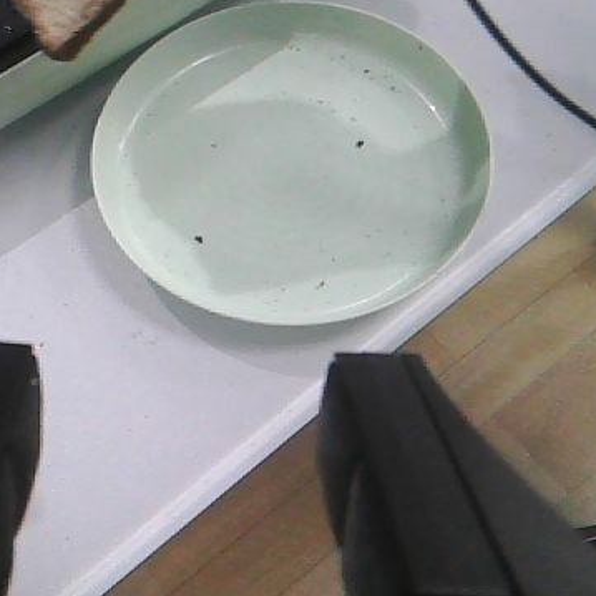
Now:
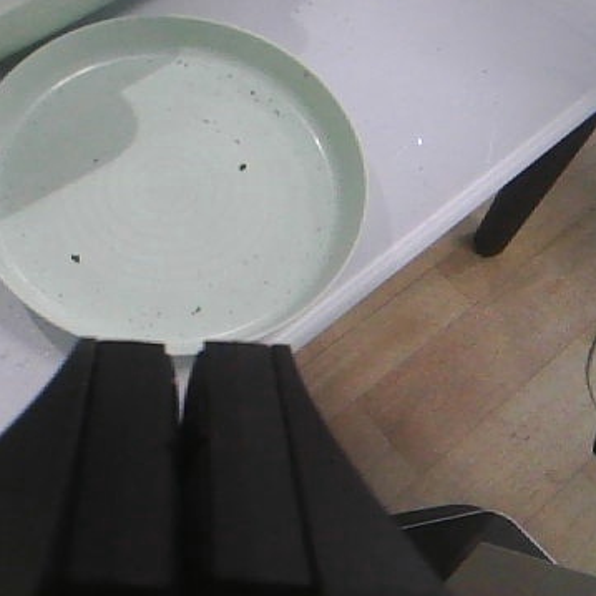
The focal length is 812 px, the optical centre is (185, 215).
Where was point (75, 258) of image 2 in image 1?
[198, 238]
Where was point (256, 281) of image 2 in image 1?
[380, 253]
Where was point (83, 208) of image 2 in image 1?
[204, 191]
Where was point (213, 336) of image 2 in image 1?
[339, 307]
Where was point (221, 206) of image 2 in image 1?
[340, 182]
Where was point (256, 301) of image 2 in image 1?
[381, 272]
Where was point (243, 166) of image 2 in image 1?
[360, 143]
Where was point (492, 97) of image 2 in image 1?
out of view
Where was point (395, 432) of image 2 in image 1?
[539, 446]
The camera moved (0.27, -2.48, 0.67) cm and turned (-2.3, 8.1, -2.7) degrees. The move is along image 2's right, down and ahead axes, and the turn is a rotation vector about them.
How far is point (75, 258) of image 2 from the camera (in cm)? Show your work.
In image 1: (198, 238)
Lens distortion: small
Corrected for the turn = (198, 238) rotated by (2.3, -8.1, 2.7) degrees = (82, 203)
Shift in y = 203 - 258 = -55 px
Pixels from centre = 203 - 215 = -12 px
Depth = (focal length · move down - pixels from centre · move ahead) / shift = (812 · (-2.48) - (-12) · 0.67) / (-55) = (-2013.76 - (-8.04)) / (-55) = -2005.72 / (-55) = 36.5 cm
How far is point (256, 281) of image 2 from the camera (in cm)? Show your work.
In image 1: (380, 253)
Lens distortion: small
Corrected for the turn = (380, 253) rotated by (2.3, -8.1, 2.7) degrees = (260, 226)
Shift in y = 226 - 281 = -55 px
Pixels from centre = 226 - 215 = 11 px
Depth = (focal length · move down - pixels from centre · move ahead) / shift = (812 · (-2.48) - 11 · 0.67) / (-55) = (-2013.76 - 7.37) / (-55) = -2021.13 / (-55) = 36.7 cm
